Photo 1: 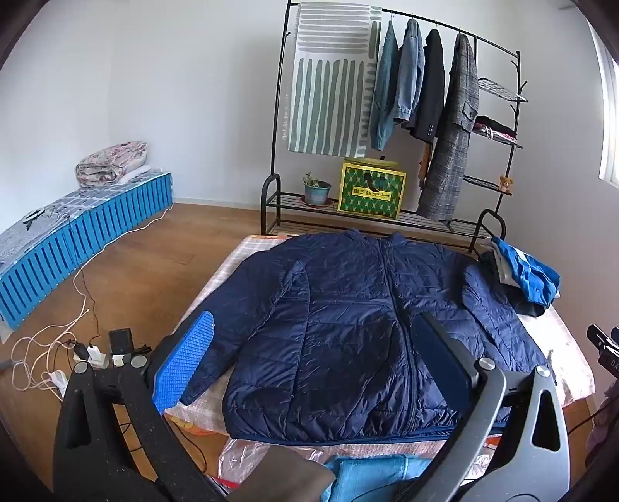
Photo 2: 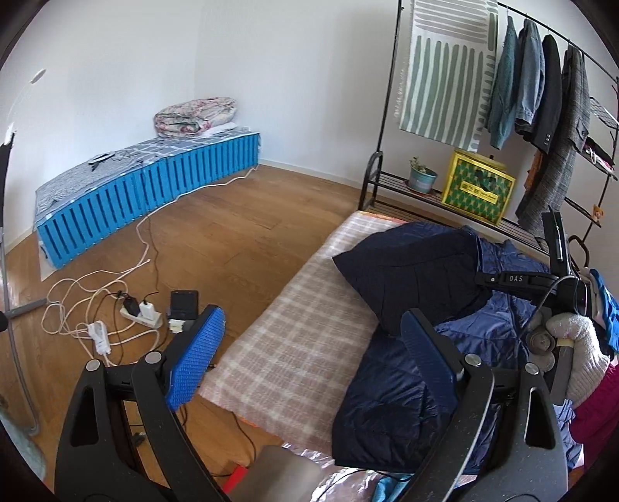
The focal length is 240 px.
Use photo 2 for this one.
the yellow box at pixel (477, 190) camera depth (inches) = 35.4
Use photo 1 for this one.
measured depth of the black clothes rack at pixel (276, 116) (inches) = 46.0
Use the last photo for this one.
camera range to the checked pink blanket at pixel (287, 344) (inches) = 14.2
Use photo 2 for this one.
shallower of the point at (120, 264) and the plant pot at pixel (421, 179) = point at (120, 264)
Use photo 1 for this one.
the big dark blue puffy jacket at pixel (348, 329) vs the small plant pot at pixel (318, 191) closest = big dark blue puffy jacket
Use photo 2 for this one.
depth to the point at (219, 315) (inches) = 4.1
